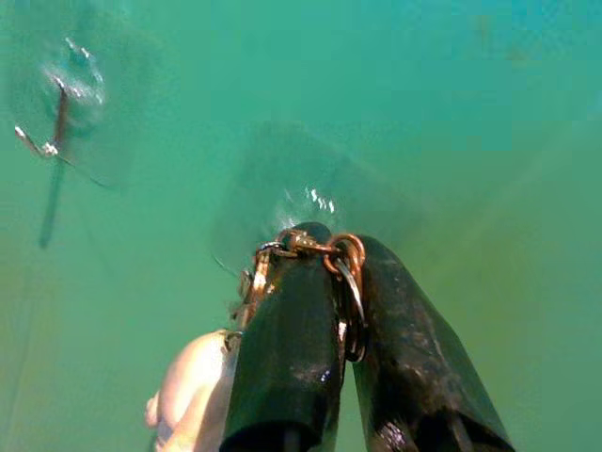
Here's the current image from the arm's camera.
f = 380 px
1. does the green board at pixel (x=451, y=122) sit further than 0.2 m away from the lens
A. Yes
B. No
B
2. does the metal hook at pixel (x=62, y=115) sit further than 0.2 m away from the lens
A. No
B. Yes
A
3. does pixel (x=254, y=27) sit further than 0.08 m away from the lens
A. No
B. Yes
B
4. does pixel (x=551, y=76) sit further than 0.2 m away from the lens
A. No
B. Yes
A
